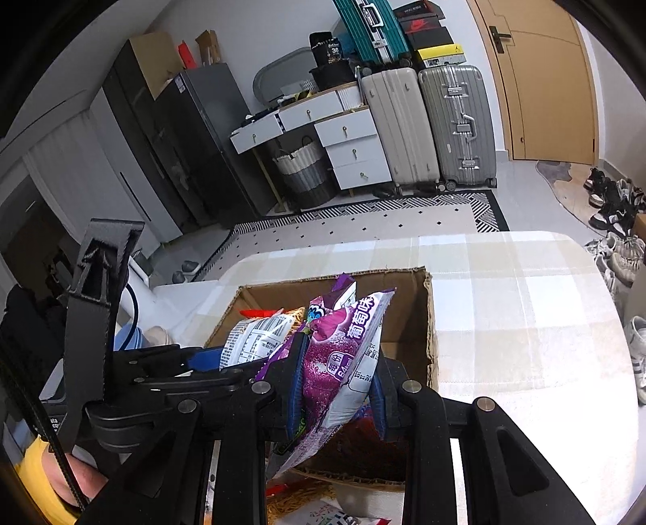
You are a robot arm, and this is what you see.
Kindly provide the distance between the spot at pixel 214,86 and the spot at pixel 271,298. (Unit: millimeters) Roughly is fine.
about 2262 mm
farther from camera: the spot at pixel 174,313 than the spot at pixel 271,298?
yes
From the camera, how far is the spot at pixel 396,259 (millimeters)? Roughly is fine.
about 376 mm
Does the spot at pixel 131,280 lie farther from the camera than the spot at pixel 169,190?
no
